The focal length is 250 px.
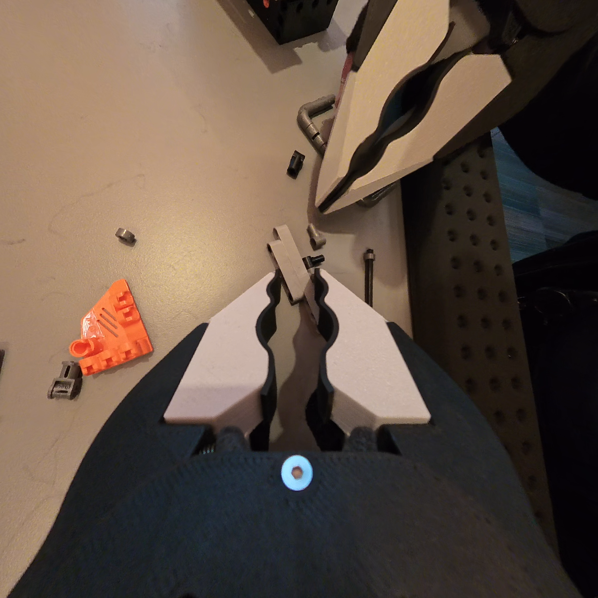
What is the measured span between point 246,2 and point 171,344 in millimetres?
248

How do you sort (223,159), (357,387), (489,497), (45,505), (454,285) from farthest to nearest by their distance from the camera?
(454,285)
(223,159)
(45,505)
(357,387)
(489,497)

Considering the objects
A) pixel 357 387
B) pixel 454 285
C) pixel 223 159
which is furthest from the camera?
pixel 454 285

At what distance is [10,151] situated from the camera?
0.391 feet

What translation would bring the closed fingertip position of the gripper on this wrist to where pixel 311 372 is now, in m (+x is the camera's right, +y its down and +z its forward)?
(0.008, 0.061, 0.002)

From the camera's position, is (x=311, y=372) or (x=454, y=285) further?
(x=454, y=285)

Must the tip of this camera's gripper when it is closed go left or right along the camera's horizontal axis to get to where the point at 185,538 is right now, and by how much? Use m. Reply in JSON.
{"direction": "left", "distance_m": 0.019}

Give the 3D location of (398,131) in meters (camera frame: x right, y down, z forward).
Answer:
(0.053, -0.089, 0.133)

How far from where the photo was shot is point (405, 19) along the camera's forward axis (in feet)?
0.340

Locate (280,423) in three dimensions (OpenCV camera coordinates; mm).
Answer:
(-10, 70, 141)

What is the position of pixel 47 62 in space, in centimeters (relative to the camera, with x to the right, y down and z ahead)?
(-13.1, -12.4, 13.1)

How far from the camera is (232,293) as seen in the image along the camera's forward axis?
145mm

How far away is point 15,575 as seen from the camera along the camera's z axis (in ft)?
0.316

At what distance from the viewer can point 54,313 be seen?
0.376ft

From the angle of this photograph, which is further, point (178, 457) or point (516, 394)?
point (516, 394)

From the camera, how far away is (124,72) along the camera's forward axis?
0.473ft

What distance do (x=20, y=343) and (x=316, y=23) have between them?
282 millimetres

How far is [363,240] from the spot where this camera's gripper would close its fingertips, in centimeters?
6.4

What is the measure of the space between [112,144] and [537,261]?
43.7cm

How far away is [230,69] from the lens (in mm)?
170

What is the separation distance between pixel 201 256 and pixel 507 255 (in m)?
0.238

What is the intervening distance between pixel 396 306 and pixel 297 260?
0.084 meters

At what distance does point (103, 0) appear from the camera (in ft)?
0.483

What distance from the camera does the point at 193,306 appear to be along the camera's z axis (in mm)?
136

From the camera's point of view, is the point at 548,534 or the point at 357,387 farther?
the point at 548,534

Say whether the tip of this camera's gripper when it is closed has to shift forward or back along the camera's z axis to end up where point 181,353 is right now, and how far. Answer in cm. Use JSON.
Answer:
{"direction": "back", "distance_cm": 7.1}

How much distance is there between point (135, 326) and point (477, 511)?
0.138 metres
